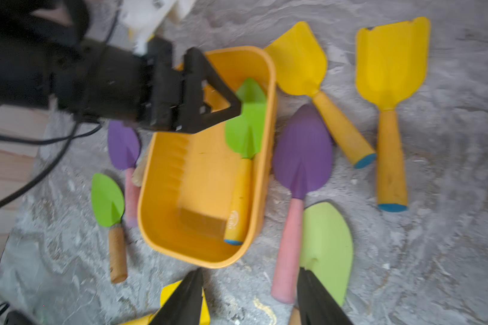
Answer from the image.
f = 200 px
Out of the pink handle located at [290, 245] and the yellow handle located at [358, 149], the one positioned farther from the gripper's fingertips is the yellow handle.
direction to move the pink handle located at [290, 245] to reach the yellow shovel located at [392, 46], left or right: right
The answer for where the pink handle located at [290, 245] is vertically in the image relative to the yellow shovel is down.
